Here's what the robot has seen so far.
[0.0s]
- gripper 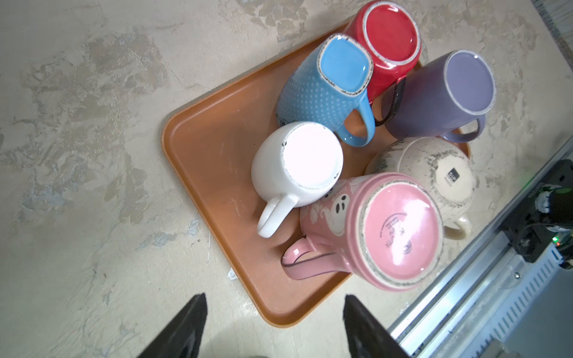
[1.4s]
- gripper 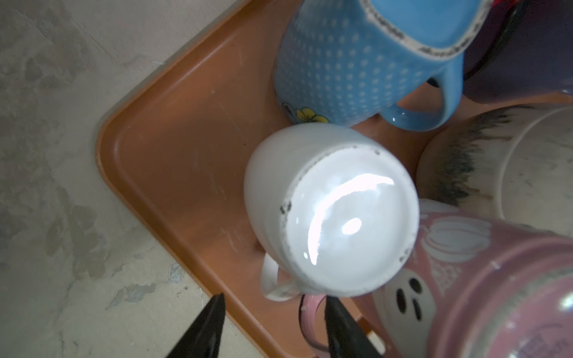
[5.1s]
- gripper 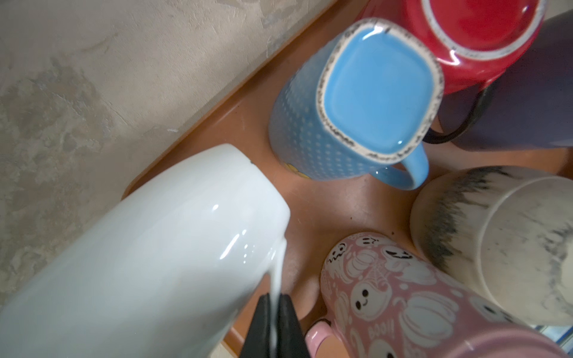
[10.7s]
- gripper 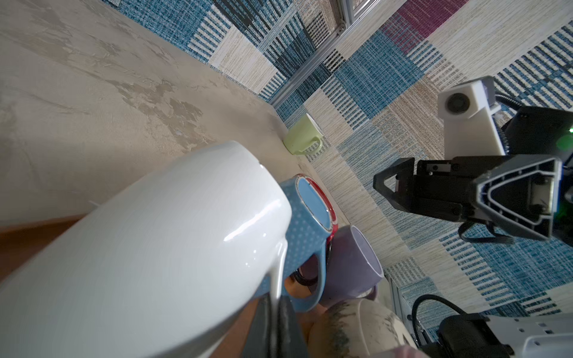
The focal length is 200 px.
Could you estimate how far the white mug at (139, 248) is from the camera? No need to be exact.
That's 7 cm.
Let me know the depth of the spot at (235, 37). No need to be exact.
It's about 53 cm away.
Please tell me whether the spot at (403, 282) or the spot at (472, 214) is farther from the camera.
The spot at (403, 282), by depth.
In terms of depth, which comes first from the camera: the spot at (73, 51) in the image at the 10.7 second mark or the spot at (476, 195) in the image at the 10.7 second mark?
The spot at (476, 195) in the image at the 10.7 second mark is the nearer one.
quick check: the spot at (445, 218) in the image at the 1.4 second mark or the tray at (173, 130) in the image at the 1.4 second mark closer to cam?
The spot at (445, 218) in the image at the 1.4 second mark is closer to the camera.
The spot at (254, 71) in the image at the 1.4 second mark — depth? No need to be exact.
16 cm from the camera.
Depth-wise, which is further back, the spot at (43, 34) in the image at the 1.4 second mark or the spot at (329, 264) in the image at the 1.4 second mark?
That's the spot at (43, 34) in the image at the 1.4 second mark.
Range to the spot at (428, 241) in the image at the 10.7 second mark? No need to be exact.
Roughly 62 cm.
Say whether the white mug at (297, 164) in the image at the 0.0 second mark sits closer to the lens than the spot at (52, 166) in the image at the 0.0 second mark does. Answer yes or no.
yes
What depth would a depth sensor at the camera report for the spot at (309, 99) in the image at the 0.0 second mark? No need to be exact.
The camera is 19 cm from the spot at (309, 99) in the image at the 0.0 second mark.
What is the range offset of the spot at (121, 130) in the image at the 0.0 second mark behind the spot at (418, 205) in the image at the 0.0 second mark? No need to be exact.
About 8 cm.
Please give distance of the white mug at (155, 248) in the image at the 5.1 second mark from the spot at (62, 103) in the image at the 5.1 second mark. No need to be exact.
That's roughly 19 cm.
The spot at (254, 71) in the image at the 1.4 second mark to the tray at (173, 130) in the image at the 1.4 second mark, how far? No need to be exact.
approx 8 cm
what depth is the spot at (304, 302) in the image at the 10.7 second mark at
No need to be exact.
That's 20 cm.
